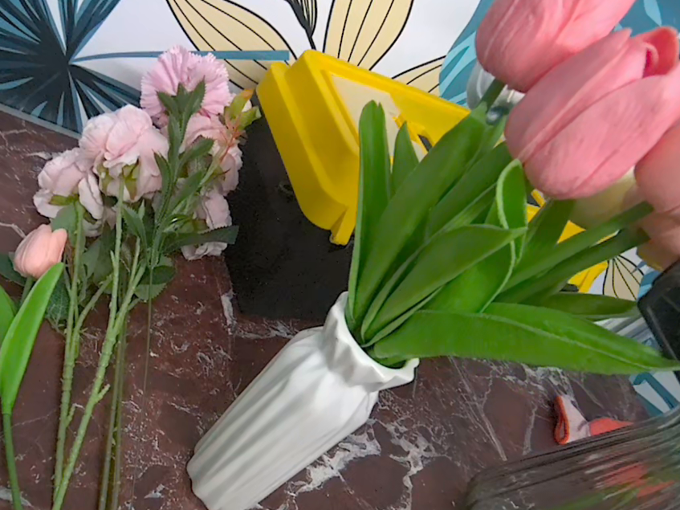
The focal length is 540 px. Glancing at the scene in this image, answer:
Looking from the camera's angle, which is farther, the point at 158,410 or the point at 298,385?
the point at 158,410

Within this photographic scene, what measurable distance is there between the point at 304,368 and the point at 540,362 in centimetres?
11.4

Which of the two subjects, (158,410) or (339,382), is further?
(158,410)

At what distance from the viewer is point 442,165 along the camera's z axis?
25.7 centimetres

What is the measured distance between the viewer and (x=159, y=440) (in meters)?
0.377

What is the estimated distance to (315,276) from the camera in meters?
0.491

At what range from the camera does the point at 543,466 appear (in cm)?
49.6

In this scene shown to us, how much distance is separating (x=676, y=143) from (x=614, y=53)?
0.030 meters

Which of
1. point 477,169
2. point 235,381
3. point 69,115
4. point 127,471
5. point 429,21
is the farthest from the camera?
point 429,21

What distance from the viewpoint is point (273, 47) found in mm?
579

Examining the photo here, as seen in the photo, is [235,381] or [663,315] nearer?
[663,315]

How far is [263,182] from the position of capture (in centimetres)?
47.6

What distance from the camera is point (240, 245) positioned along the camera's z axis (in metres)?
0.517

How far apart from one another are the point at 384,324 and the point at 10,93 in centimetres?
47.8

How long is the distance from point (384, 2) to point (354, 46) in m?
0.043

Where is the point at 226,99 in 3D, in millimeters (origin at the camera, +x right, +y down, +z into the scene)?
(-101, -126, 483)

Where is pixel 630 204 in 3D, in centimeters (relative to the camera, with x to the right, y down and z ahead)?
(8.7, -1.3, 21.2)

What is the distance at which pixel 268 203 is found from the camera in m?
0.470

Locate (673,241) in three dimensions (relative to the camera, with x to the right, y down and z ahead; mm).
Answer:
(100, -1, 213)

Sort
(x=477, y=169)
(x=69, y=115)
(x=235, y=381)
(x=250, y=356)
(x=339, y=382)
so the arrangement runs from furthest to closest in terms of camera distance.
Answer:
1. (x=69, y=115)
2. (x=250, y=356)
3. (x=235, y=381)
4. (x=339, y=382)
5. (x=477, y=169)

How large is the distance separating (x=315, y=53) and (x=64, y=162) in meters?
0.235

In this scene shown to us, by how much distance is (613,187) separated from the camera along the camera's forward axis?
21.0 cm

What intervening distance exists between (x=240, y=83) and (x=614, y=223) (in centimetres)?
45.3
